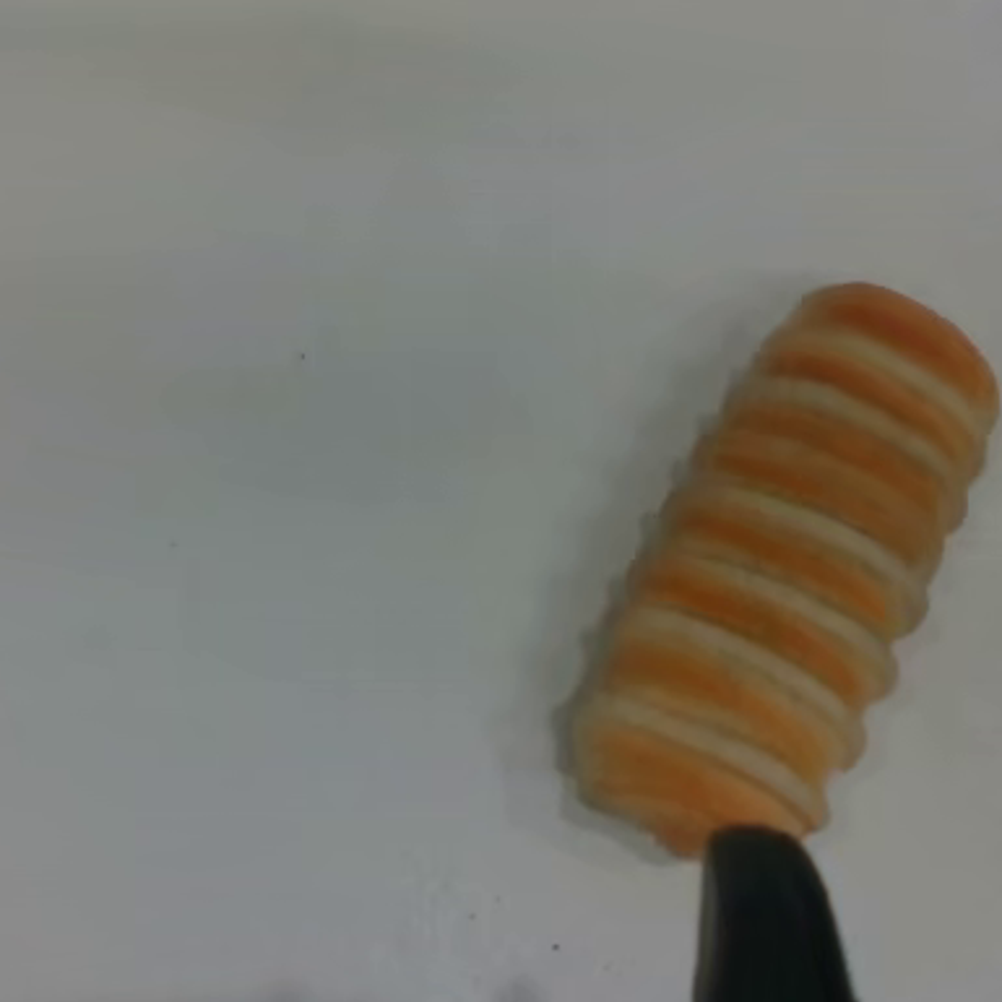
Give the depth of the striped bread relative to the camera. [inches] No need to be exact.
12
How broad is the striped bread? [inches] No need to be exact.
2
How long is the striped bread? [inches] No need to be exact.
5
